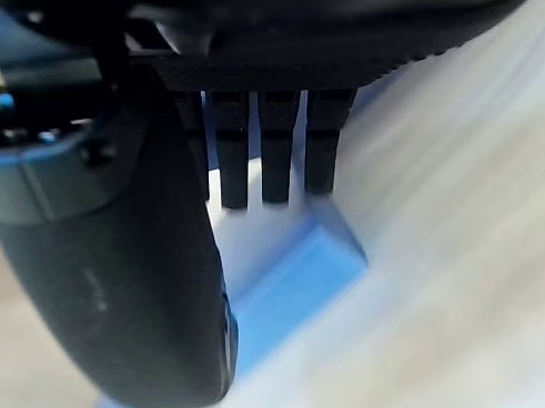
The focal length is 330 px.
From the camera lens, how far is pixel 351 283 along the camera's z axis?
167 mm

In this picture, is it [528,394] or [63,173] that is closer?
[63,173]

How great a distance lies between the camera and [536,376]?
105mm

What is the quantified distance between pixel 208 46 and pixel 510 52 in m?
0.177

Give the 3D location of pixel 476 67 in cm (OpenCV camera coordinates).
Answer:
(10.7, -7.2, 17.7)

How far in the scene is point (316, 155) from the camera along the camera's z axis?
0.414ft

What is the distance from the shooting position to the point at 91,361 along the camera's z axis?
62 mm

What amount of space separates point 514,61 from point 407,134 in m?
0.057

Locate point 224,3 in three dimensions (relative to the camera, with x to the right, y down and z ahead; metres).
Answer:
(-0.006, -0.026, 0.042)

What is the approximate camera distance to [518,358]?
0.110 metres

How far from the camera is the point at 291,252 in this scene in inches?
6.02

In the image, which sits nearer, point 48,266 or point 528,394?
point 48,266

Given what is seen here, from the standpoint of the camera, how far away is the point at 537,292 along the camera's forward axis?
0.372 feet

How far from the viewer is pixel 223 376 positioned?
8.2 cm

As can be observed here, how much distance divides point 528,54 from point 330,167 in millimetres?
112

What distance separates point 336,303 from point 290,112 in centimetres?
10.2

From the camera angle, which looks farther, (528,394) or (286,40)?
(528,394)

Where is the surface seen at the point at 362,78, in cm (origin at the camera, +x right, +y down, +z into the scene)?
(1.9, -2.7, 7.2)

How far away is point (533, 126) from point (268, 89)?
0.119 metres

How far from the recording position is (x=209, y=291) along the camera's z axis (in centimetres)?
7.2

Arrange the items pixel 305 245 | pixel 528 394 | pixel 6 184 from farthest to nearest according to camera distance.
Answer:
pixel 305 245 → pixel 528 394 → pixel 6 184

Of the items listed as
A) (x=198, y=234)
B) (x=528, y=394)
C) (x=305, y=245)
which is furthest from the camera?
(x=305, y=245)

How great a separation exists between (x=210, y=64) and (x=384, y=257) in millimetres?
133
